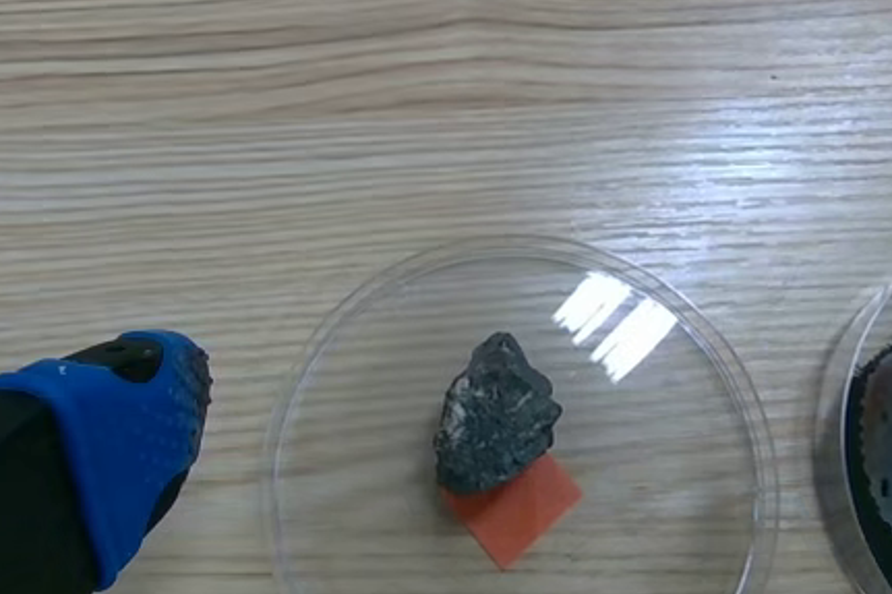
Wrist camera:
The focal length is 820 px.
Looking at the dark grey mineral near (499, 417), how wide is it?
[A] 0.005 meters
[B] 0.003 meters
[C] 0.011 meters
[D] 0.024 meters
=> [D]
